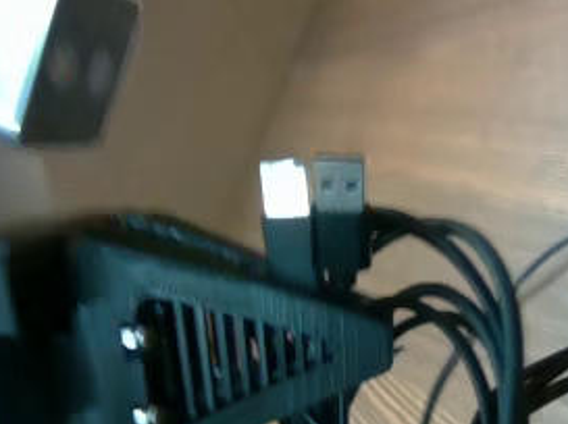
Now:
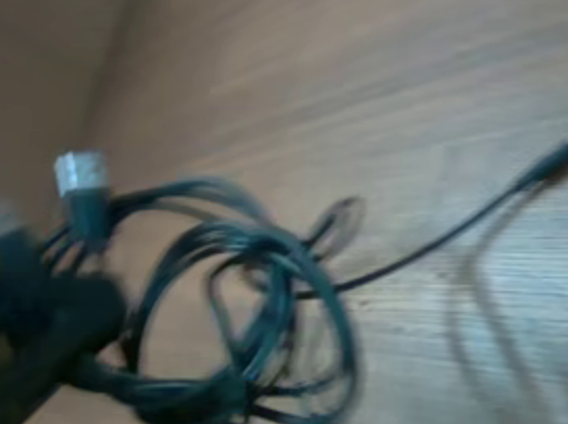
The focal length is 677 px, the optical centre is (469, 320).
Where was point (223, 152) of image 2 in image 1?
[469, 22]
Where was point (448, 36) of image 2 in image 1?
out of view
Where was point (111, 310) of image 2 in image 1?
moved
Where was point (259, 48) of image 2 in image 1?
out of view
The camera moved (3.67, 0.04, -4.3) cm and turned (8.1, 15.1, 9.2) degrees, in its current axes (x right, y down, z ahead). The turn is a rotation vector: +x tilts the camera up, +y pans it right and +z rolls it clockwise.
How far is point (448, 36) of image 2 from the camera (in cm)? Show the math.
Same point in image 1: out of view, so can't triangulate
Depth by eye ≈ 39.4 cm
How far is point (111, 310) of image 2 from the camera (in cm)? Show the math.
Same point in image 1: it moved, so can't triangulate
Depth by eye ≈ 22.8 cm
